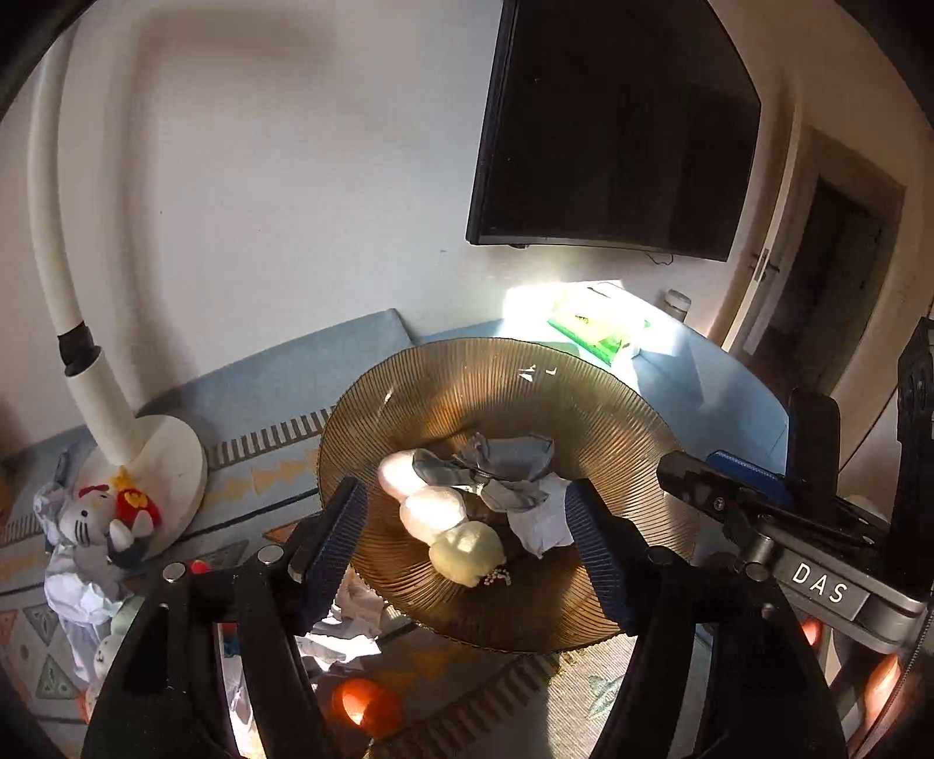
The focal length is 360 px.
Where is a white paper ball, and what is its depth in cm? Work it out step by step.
Position in the image: (397, 475)
Opposite edges: (392, 453), (407, 497)
Apparent span = sqrt((407 - 392)**2 + (497 - 453)**2) = 46 px
Real span ~ 3.3 cm
Depth = focal length * real span / apparent span = 360 * 3.3 / 46 = 25.8 cm
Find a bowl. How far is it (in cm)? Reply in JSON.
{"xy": [429, 396], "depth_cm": 32.4}
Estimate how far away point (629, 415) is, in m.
0.30
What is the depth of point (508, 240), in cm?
32.0
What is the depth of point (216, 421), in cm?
29.5
